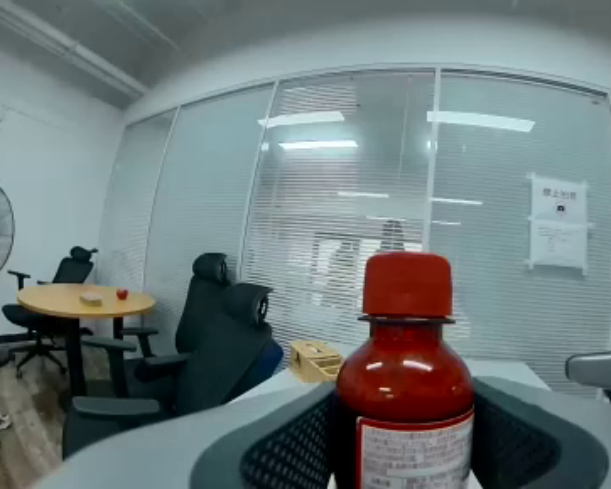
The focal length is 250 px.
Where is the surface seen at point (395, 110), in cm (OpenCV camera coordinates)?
(45.5, -75.8, 126.7)

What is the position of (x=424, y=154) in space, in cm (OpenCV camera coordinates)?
(58.0, -47.8, 116.8)

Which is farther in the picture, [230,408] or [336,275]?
[336,275]

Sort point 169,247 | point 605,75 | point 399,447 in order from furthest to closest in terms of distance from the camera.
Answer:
point 169,247 > point 605,75 > point 399,447

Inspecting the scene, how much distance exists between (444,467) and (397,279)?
6.1 cm

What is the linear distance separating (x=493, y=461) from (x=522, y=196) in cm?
132.8

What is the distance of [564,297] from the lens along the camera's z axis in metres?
0.761

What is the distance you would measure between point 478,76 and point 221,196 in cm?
171.5

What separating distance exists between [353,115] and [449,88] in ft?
1.868

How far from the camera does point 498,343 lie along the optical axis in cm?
89.3

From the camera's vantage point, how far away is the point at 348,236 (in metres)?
1.300

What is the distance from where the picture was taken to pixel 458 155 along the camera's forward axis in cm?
108.4

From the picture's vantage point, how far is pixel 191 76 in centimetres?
207.5

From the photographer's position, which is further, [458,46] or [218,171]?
[218,171]

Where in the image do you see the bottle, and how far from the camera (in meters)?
(404, 434), 0.058 meters

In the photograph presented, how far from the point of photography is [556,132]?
0.843 m

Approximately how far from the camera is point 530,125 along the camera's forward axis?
914 millimetres

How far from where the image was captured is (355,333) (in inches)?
48.33
